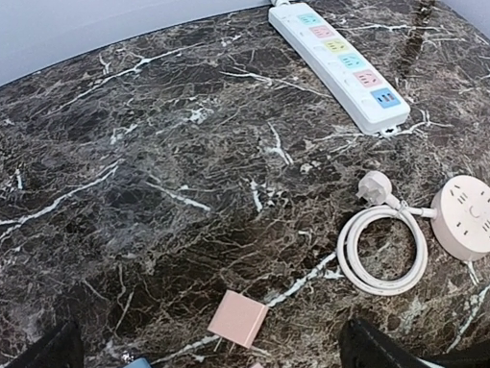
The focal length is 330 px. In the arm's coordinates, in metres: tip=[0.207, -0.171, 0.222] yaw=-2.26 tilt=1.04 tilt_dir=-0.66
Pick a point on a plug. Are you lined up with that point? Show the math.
Plug: at (375, 184)
Spot straight below the gripper: (229, 361)
Offset right in the image ≈ 0.163 m
Offset up in the image ≈ 0.160 m
Image right, in the arm's axes = (cos(yaw), sin(yaw)) = (cos(-2.26), sin(-2.26)) = (-0.636, -0.772)
Image up, in the arm's axes = (-sin(yaw), cos(yaw)) = (0.772, -0.636)
Move = offset right × image right + offset up × image up = 0.163 × (-0.636, -0.772) + 0.160 × (0.772, -0.636) = (0.020, -0.228) m
Goal = tip + move = (0.207, -0.171) + (0.020, -0.228) = (0.227, -0.399) m
Distance to move = √(0.020² + (-0.228)²) = 0.229 m
Lined up (within 0.02 m)? 0.229 ≥ 0.02, so no
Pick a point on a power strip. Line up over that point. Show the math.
Power strip: at (377, 108)
Spot straight below the gripper: (229, 361)
Offset right in the image ≈ 0.205 m
Offset up in the image ≈ 0.274 m
Image right, in the arm's axes = (cos(yaw), sin(yaw)) = (cos(-2.26), sin(-2.26)) = (-0.636, -0.772)
Image up, in the arm's axes = (-sin(yaw), cos(yaw)) = (0.772, -0.636)
Move = offset right × image right + offset up × image up = 0.205 × (-0.636, -0.772) + 0.274 × (0.772, -0.636) = (0.081, -0.333) m
Goal = tip + move = (0.207, -0.171) + (0.081, -0.333) = (0.288, -0.504) m
Distance to move = √(0.081² + (-0.333)²) = 0.343 m
Lined up to begin with (within 0.02 m)? 0.343 ≥ 0.02, so no
